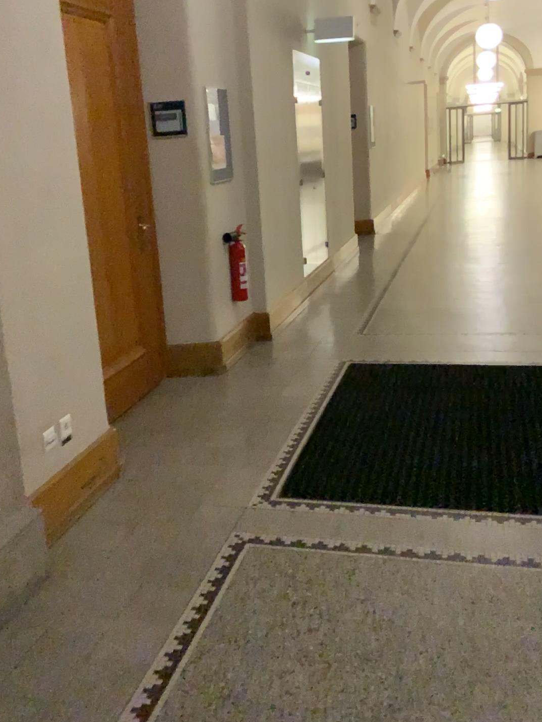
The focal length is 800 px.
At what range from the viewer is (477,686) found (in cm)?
223

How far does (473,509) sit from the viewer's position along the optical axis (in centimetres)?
318

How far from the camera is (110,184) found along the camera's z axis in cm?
427

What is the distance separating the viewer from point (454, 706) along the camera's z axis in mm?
2164

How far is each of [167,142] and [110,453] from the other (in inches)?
82.9

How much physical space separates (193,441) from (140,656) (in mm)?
1727

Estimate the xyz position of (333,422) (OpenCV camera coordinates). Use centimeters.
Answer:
(32, 32, 420)

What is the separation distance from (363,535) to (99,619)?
1.01 m

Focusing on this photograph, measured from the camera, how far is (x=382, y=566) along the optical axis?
112 inches

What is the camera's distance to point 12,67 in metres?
2.85

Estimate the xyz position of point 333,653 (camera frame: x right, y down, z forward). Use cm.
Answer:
(18, 84, 239)

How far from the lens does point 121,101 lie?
4.37 metres

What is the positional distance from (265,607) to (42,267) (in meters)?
1.51

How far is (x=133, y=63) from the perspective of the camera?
15.0 feet

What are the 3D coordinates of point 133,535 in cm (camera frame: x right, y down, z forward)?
(-54, 68, 315)

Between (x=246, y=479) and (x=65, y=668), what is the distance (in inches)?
53.1

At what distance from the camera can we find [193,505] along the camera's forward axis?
3.37 meters
